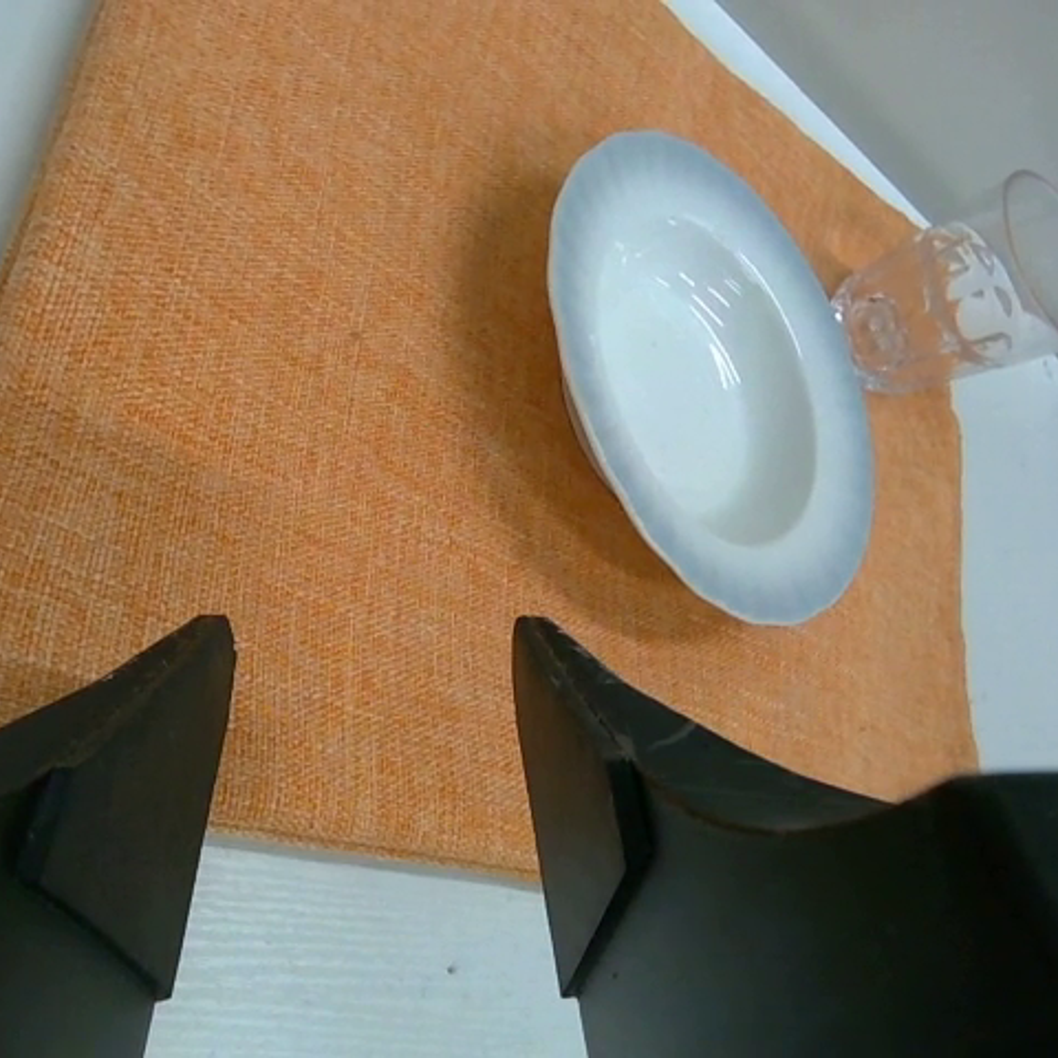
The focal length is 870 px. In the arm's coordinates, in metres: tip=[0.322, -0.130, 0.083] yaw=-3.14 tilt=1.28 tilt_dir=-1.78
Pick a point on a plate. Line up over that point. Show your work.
Plate: at (710, 408)
Spot straight below the gripper: (233, 683)
Gap right in the picture: about 0.191 m
Gap up in the picture: about 0.125 m
Picture right, in the arm's axes = (cos(yaw), sin(yaw)) = (cos(-3.14), sin(-3.14)) = (-1.000, -0.002)
Picture up, in the arm's axes = (-sin(yaw), cos(yaw)) = (0.002, -1.000)
Move = gap right * picture right + gap up * picture up = 0.191 * (-1.000, -0.002) + 0.125 * (0.002, -1.000) = (-0.191, -0.125) m
Goal = tip + move = (0.322, -0.130) + (-0.191, -0.125) = (0.131, -0.255) m
Distance to move = sqrt((-0.191)^2 + (-0.125)^2) = 0.228 m
Already lined up (within 0.02 m)? 0.228 >= 0.02, so no
